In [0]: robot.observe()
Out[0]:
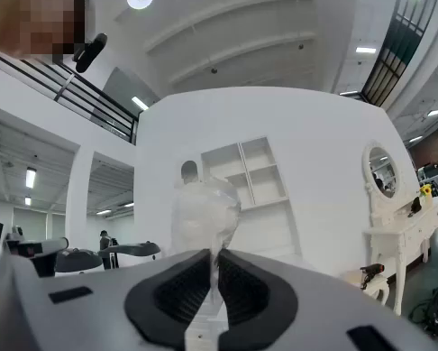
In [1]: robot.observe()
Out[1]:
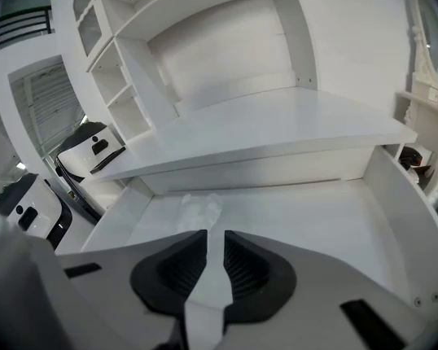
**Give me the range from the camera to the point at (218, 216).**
0.22 meters

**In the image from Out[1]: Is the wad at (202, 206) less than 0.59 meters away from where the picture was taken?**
yes

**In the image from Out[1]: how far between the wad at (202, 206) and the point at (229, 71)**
0.67 meters

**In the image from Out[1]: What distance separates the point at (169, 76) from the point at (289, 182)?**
0.85 meters

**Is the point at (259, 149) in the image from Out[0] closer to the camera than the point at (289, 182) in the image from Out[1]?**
no

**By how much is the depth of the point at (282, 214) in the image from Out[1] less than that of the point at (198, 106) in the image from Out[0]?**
1.87 meters

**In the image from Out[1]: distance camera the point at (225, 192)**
0.26 meters

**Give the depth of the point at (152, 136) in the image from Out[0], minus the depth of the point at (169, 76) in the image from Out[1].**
1.64 meters

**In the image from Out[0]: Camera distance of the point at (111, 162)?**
1.98 meters

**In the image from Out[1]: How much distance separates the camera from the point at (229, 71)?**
0.53 meters

